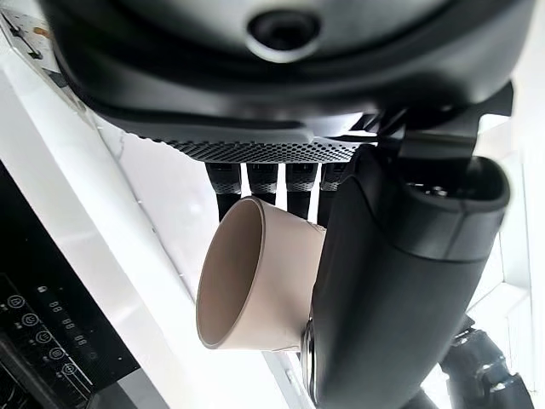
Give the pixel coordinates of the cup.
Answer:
(255, 285)

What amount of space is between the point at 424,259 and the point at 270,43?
52 millimetres

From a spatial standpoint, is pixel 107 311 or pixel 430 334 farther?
pixel 107 311

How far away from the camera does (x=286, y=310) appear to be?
4.25 inches

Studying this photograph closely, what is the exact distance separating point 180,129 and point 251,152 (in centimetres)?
3.4

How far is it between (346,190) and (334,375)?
0.181 feet

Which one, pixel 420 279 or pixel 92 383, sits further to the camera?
pixel 92 383

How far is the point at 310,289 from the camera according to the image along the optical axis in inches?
4.45

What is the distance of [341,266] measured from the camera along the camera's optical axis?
0.224 ft

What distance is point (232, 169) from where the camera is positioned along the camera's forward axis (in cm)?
13.4

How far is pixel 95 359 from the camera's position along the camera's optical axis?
321mm

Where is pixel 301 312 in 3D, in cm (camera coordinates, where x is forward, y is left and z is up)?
(11.0, -0.7, -4.1)

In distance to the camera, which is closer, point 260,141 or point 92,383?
point 260,141

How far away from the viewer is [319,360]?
3.24 inches

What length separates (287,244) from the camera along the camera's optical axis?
0.115 meters

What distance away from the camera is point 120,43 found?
0.142 ft

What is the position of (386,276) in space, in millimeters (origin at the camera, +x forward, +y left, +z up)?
(59, -23, -14)

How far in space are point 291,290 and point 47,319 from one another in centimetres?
34.2
